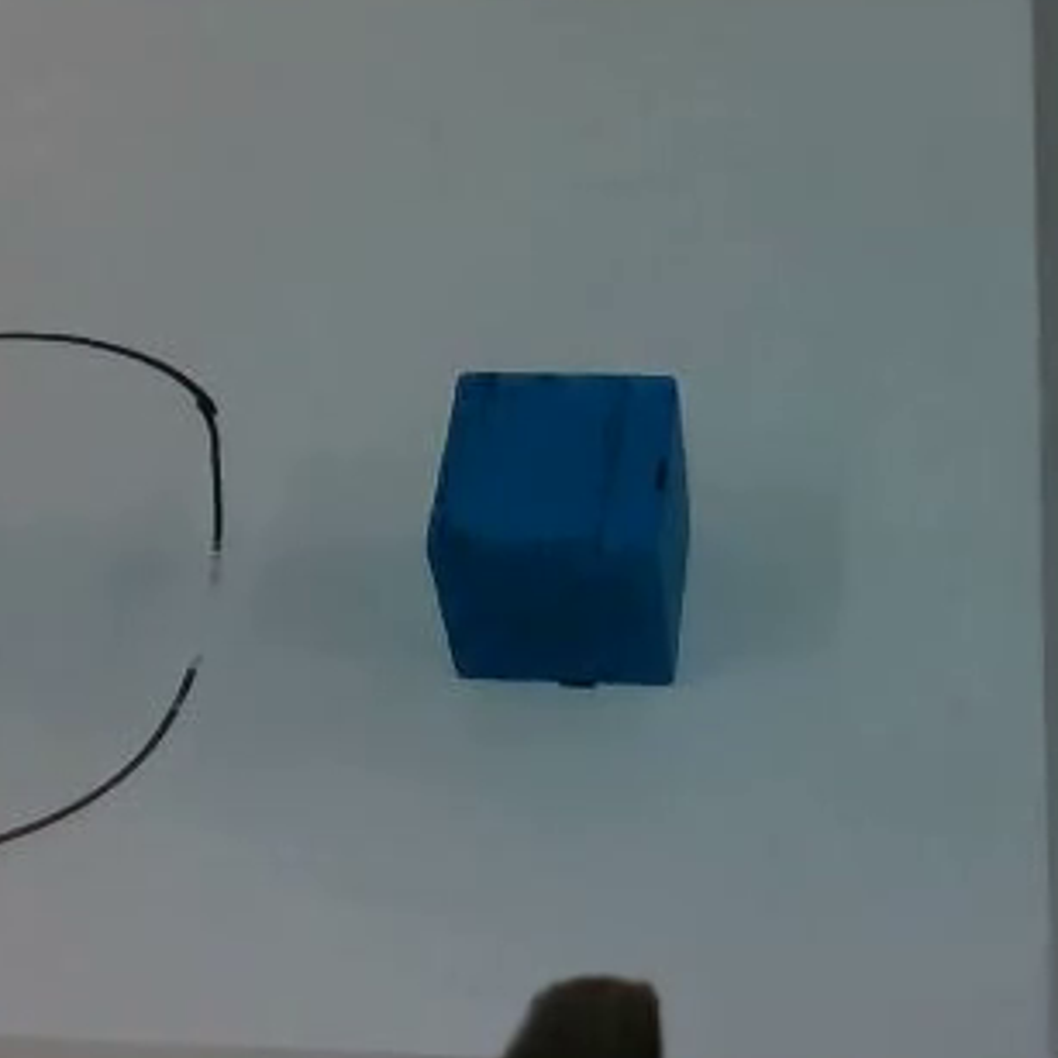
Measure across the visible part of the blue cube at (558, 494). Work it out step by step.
Real size: about 6.7 cm
Endpoints: (555, 680), (561, 377)
Apparent size = sqrt((561 - 555)^2 + (680 - 377)^2) = 303 px
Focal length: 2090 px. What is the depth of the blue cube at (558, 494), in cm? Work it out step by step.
Depth = focal length * real size / apparent size = 2090 * 6.7 / 303 = 46.2 cm
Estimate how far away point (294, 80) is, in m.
0.613
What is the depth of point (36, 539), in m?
0.505
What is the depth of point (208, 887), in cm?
44.1
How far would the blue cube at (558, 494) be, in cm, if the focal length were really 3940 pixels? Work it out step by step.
Depth = focal length * real size / apparent size = 3940 * 6.7 / 303 = 87.1 cm
